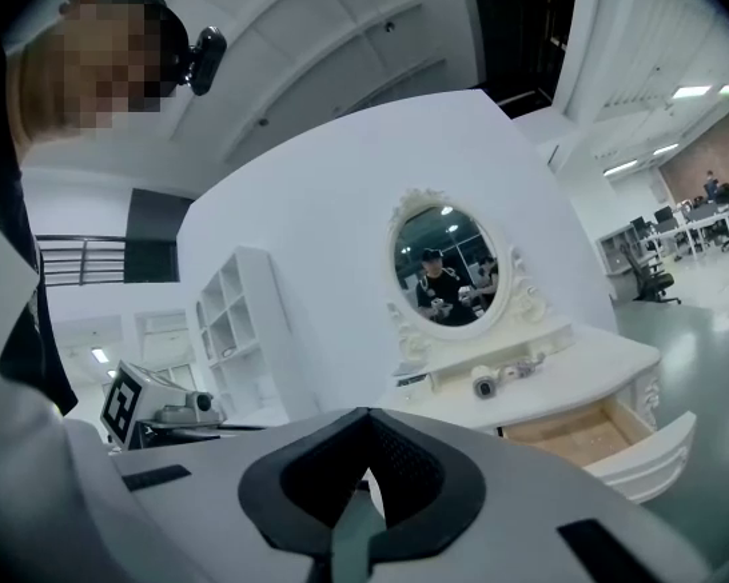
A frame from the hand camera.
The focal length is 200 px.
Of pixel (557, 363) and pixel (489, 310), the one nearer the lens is pixel (557, 363).
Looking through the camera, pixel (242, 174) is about 169.5 centimeters away.
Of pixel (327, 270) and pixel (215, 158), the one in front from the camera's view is pixel (327, 270).
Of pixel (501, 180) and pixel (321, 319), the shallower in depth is pixel (501, 180).
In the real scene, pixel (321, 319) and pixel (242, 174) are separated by 170.4 centimeters, point to point.
